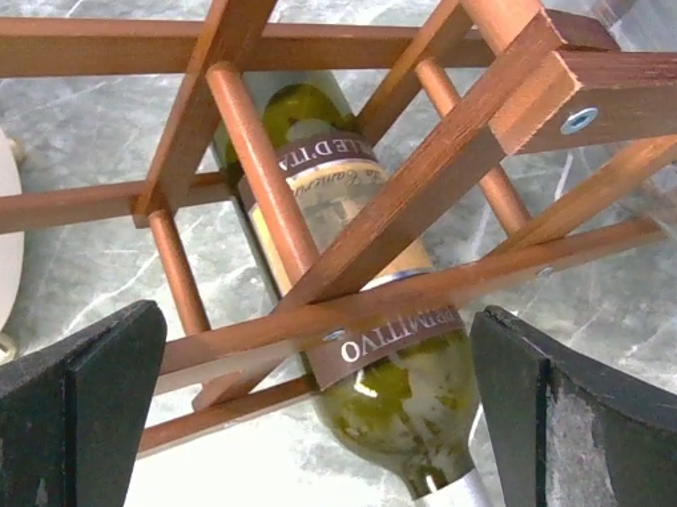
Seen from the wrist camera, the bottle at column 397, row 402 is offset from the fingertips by 2.8 centimeters right.
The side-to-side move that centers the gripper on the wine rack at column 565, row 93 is 4.5 centimeters right.
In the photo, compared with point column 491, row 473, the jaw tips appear higher.
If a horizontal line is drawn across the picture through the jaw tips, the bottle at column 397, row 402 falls below it.
